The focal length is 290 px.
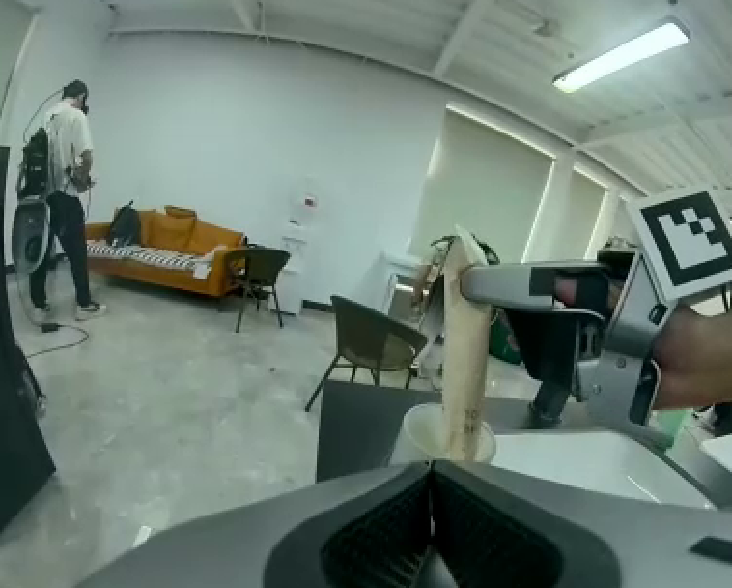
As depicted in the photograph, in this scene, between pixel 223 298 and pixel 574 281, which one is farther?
pixel 223 298

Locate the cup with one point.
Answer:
(445, 438)

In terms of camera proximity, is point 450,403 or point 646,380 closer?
point 646,380

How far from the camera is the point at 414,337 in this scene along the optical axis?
1.33 metres

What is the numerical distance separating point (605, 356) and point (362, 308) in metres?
1.18

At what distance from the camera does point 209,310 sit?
2553 mm

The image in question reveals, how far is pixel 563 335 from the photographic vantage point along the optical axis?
175 millimetres

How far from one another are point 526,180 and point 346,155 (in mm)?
2144

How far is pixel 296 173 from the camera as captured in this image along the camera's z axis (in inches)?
114.52

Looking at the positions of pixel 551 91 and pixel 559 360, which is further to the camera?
pixel 551 91

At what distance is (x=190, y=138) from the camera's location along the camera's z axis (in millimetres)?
2729

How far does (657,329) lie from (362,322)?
1237 mm

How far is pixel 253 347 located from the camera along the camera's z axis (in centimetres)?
211.0

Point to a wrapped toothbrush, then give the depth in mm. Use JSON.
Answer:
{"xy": [466, 351], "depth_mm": 209}

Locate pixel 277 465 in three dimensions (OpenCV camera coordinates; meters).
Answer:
(-0.407, 0.723, 1.141)

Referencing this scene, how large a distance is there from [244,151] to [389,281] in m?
1.97

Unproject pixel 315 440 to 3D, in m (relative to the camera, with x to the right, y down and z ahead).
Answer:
(-0.265, 0.706, 1.340)

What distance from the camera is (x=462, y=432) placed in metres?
0.20

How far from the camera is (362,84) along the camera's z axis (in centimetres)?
275.1
